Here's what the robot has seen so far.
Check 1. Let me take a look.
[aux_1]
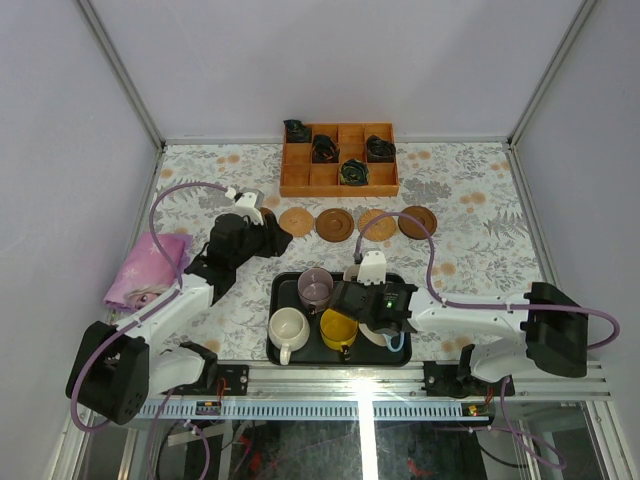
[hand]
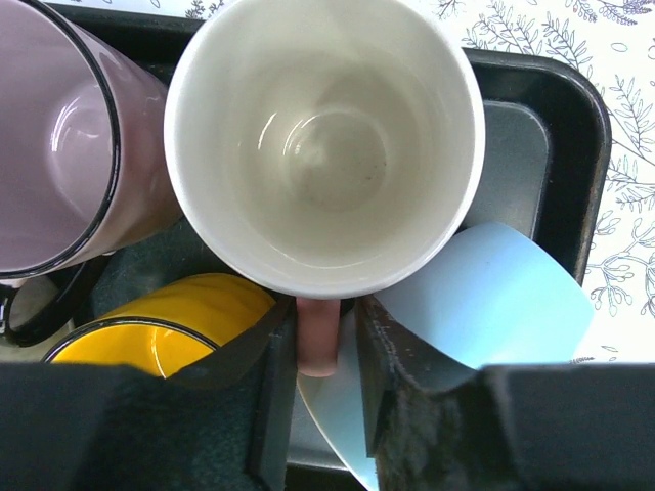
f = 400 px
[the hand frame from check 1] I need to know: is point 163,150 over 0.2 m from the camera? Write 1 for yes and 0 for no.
0
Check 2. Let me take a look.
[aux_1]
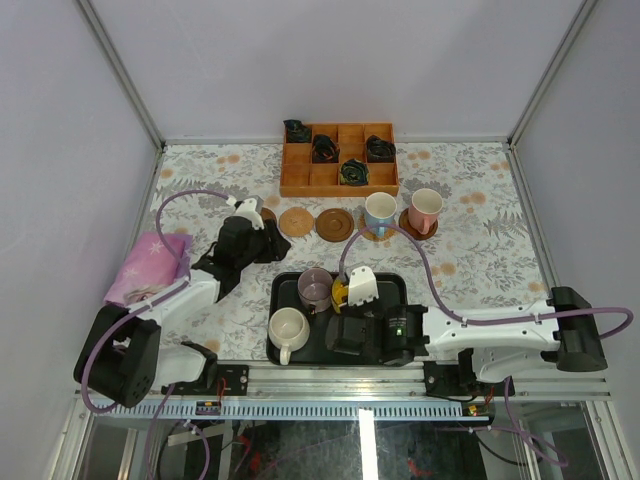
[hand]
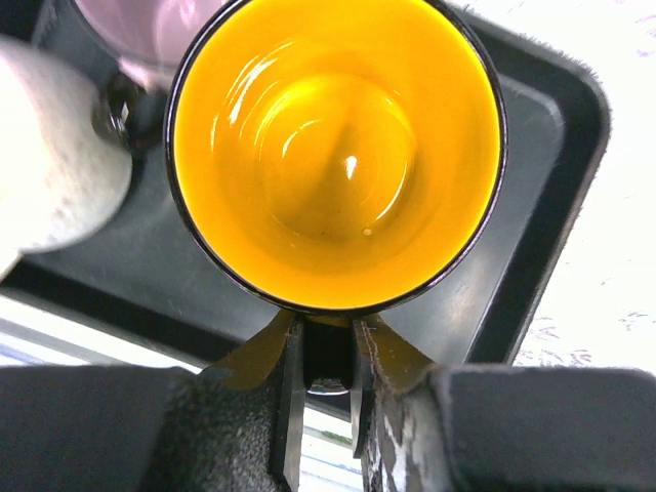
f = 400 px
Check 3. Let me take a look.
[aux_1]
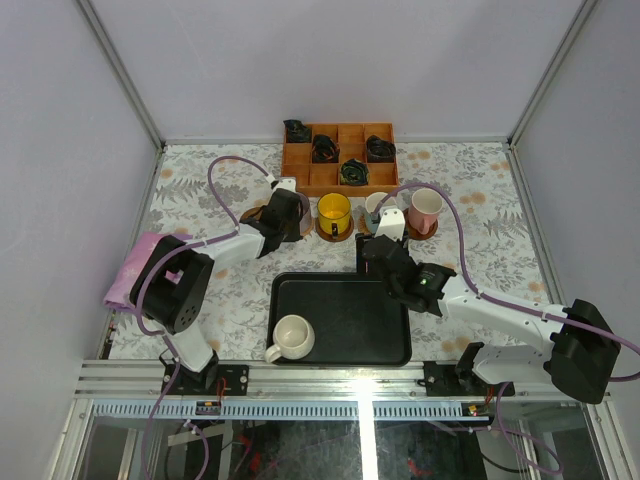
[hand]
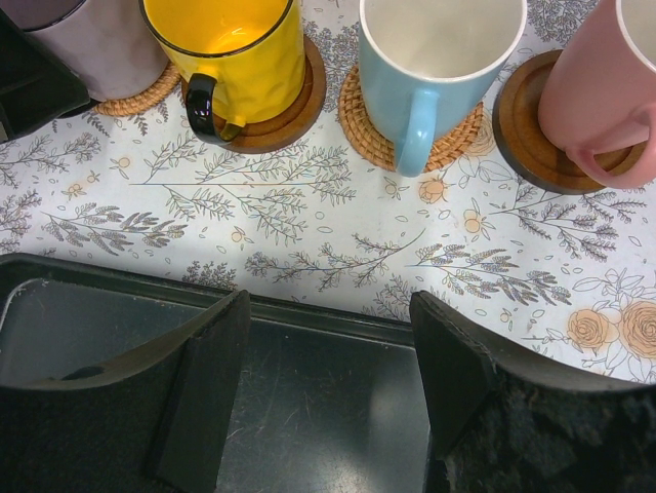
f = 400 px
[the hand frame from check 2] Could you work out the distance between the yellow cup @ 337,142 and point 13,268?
0.212 m
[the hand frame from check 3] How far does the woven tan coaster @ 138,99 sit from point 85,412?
0.310 m
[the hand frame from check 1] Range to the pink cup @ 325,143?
0.149 m
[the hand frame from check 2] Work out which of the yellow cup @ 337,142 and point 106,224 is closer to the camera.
the yellow cup @ 337,142
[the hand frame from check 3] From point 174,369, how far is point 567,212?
0.291 m
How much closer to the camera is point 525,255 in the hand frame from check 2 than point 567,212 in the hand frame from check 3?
0.038 m
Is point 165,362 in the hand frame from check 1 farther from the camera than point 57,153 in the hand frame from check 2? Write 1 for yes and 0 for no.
1
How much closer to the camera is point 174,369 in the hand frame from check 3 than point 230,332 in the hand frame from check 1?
0.060 m
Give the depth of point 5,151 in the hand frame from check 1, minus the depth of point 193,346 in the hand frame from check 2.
-0.064 m
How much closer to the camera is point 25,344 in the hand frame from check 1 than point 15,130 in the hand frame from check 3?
0.063 m
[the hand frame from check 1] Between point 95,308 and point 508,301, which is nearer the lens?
point 508,301
